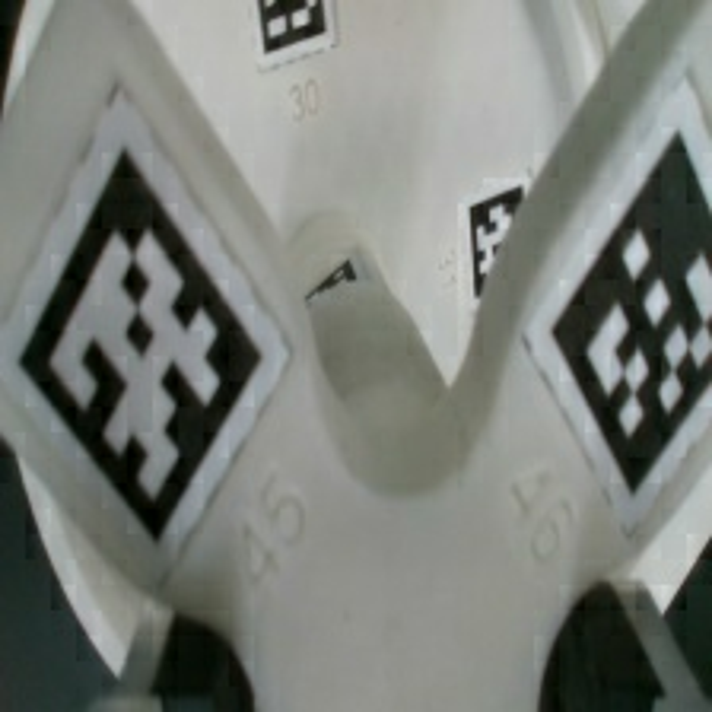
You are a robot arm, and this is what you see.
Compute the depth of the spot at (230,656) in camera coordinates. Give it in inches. 2.7 in
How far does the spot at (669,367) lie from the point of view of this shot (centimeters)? 6.7 cm
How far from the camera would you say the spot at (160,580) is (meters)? 0.066 m
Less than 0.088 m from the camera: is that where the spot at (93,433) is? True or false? true
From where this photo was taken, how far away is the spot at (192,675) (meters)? 0.067 m
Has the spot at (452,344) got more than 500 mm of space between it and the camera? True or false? false
